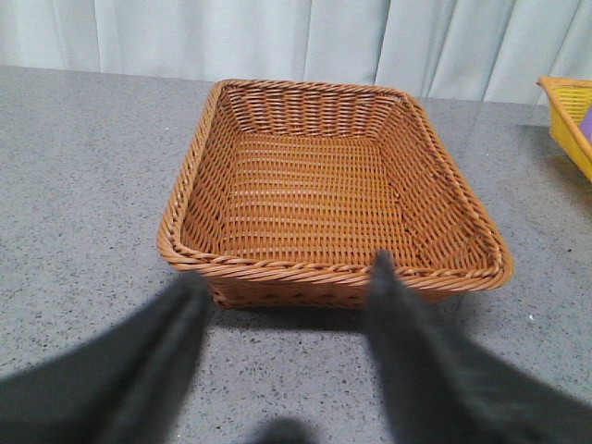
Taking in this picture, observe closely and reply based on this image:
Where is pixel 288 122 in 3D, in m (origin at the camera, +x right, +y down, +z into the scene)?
(-0.011, -0.098, 0.561)

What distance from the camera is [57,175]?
0.463 metres

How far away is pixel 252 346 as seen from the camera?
0.311 m

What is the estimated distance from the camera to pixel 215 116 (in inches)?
19.17

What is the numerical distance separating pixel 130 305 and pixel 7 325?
0.078 meters

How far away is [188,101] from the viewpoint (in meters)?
0.648

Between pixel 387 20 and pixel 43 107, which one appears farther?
pixel 387 20

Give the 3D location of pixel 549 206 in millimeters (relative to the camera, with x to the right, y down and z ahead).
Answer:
(273, 6, 494)

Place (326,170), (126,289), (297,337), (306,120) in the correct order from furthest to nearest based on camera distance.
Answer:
(306,120) > (326,170) > (126,289) > (297,337)

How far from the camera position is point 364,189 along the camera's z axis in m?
0.471

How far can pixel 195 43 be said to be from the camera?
2.299 feet

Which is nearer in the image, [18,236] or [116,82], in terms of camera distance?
[18,236]

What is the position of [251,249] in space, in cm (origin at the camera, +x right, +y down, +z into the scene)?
(-3.8, 4.0, 38.0)

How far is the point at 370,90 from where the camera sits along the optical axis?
553mm

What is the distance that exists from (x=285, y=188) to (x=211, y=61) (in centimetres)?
35.2

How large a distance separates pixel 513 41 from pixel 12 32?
760 millimetres

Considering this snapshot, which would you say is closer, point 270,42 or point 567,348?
point 567,348

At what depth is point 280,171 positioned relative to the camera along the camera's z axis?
0.488m

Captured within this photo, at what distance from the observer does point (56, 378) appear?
0.230 feet

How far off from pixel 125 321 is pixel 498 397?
0.227ft

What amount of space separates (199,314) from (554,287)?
37.3 cm

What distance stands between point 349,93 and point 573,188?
282 mm

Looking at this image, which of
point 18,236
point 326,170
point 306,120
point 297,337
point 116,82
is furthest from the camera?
point 116,82
